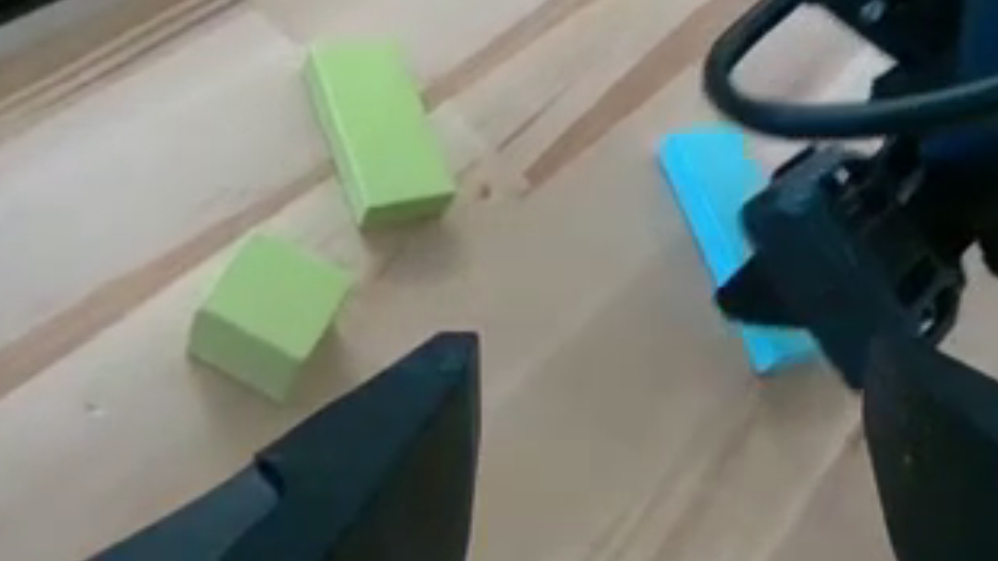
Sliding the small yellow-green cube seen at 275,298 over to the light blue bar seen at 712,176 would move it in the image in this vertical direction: up.
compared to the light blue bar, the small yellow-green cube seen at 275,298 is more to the left in this shot.
